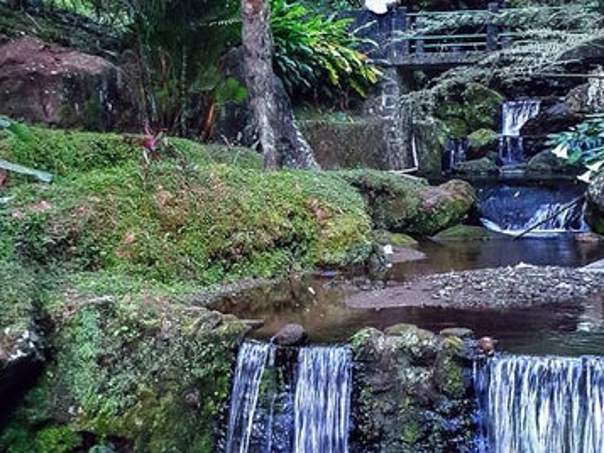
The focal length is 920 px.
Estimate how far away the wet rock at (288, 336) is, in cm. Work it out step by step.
Opposite edges: (269, 338), (307, 335)
Real size ≈ 24.6 cm
Apparent size = sqrt((307 - 269)^2 + (338 - 335)^2) = 38 px
Distance from the camera = focal length * real size / apparent size = 920 * 24.6 / 38 = 595.6 cm
